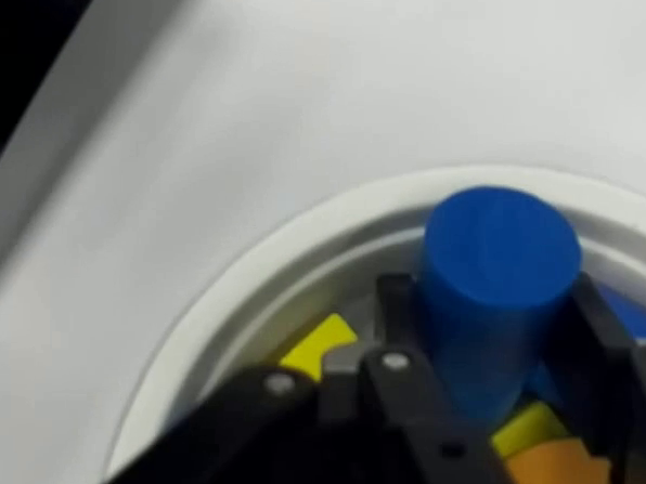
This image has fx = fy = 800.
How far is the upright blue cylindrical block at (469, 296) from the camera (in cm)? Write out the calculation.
Actual span ≈ 2.6 cm
Edge pixels: (419, 277), (546, 327)
Span in pixels = √((546 − 419)² + (327 − 277)²) = 136 px
Depth = focal length × actual span / span in pixels = 800 × 2.6 / 136 = 15.3 cm
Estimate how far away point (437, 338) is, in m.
0.163
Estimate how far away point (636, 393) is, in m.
0.122
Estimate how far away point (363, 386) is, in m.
0.123
